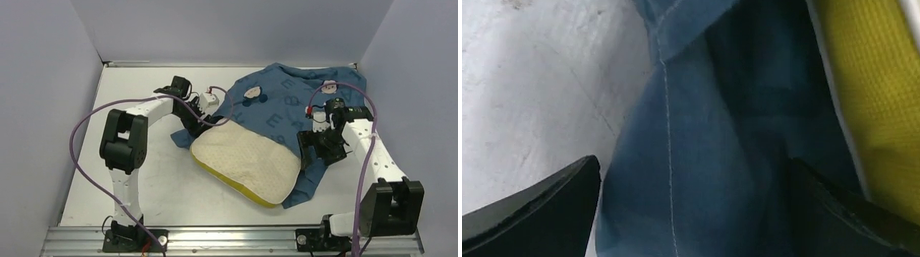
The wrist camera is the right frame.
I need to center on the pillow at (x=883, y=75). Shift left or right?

Right, judging by the image.

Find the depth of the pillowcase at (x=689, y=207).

That's 12.4 cm.

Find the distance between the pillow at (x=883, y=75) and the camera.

Around 9.1 cm.

